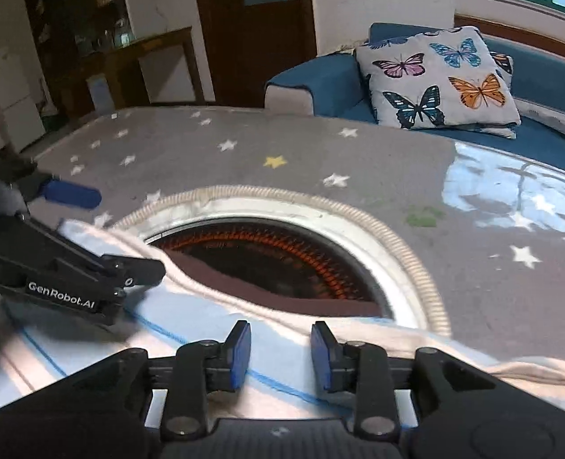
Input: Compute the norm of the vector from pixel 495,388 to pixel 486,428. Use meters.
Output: 0.018 m
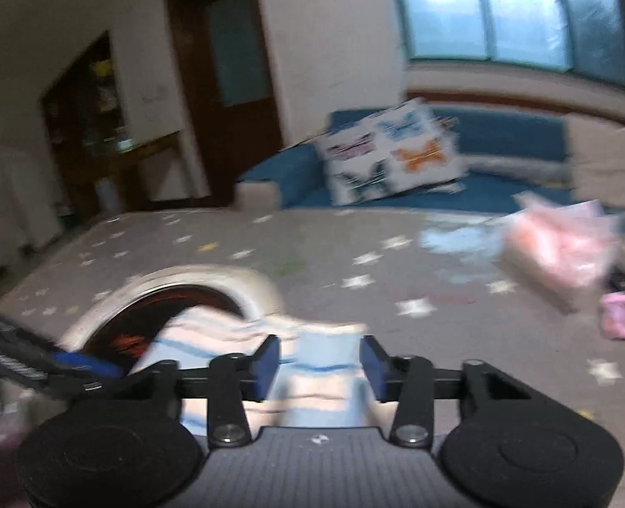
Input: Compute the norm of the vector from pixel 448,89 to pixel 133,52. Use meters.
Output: 2.639 m
